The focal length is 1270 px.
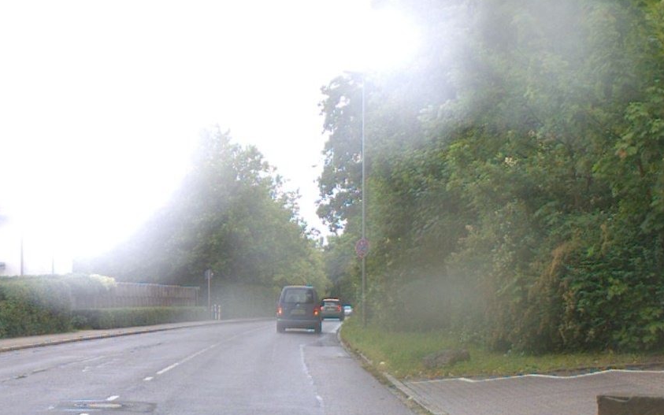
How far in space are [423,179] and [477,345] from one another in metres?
6.24

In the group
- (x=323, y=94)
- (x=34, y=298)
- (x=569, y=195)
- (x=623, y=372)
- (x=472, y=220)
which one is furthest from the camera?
(x=323, y=94)

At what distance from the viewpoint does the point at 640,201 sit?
21323 millimetres

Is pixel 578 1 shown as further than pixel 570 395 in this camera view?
Yes

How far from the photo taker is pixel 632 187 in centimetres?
2092

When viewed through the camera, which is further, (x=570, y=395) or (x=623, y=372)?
(x=623, y=372)

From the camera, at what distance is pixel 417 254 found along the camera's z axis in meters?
32.7

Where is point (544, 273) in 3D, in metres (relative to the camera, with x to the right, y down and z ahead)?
(3.79, 1.13, 22.81)

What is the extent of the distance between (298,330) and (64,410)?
114ft

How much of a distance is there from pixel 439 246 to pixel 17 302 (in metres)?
17.7

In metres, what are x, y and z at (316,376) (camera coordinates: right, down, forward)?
(-0.29, 3.01, 23.56)

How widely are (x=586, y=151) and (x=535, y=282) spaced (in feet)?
9.87

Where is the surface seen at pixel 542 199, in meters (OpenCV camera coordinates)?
(3.98, -0.13, 24.32)

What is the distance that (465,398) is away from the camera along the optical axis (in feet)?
60.6

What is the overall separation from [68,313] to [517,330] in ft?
96.6

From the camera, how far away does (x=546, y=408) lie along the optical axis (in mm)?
16303

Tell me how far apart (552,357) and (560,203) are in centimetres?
302

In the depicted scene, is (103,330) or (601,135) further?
(103,330)

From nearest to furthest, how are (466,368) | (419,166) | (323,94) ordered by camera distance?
1. (466,368)
2. (419,166)
3. (323,94)

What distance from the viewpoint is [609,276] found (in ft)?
69.9

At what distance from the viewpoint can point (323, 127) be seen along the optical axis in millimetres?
71087

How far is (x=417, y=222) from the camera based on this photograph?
36.6 m

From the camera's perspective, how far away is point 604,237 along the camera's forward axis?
22.1 m
